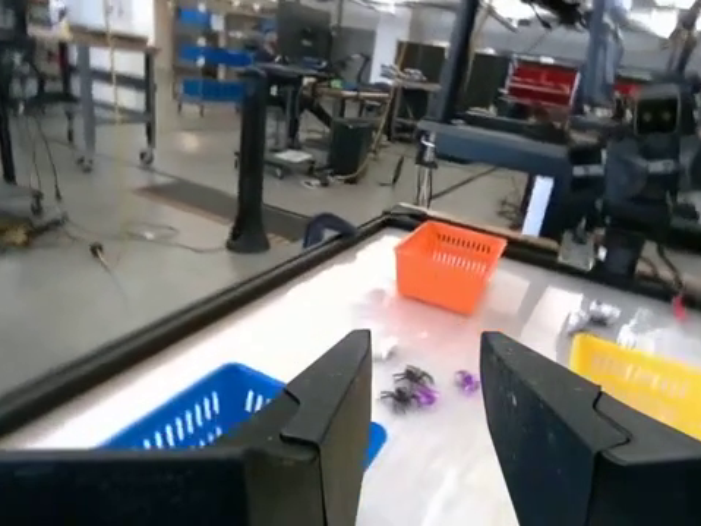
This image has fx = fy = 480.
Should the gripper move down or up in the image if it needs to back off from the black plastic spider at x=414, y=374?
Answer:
up
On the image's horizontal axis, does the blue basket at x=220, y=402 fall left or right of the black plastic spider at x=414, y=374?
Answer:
left
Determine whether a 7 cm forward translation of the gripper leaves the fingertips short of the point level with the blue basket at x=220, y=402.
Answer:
yes
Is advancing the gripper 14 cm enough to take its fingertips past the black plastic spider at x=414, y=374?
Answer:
no
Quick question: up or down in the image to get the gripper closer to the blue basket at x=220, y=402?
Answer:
down
